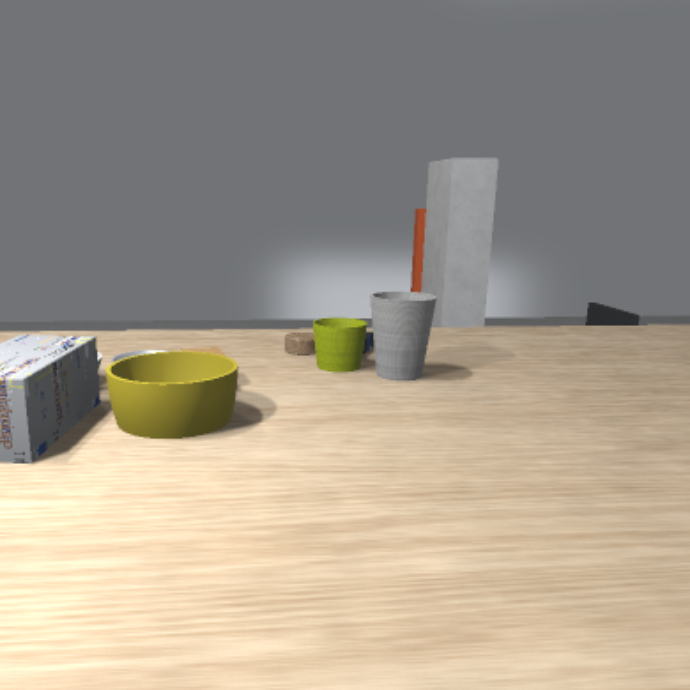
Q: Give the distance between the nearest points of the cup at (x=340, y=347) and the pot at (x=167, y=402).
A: 16.7cm
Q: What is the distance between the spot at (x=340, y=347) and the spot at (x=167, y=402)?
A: 27.8cm
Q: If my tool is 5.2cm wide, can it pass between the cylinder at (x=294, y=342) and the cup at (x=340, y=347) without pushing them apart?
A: Nope
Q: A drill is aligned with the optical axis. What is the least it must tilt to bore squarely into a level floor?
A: 77 degrees
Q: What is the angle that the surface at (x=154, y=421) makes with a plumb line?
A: 10 degrees
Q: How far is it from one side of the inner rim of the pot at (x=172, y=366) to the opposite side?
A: 11.1cm
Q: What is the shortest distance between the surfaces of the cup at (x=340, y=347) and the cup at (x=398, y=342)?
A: 1.1cm
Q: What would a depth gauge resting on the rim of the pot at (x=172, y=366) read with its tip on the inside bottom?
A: 4.6cm
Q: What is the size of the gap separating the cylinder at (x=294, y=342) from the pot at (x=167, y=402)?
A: 22.2cm
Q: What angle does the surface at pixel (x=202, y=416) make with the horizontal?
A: 80 degrees
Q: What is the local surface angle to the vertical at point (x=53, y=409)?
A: 0 degrees
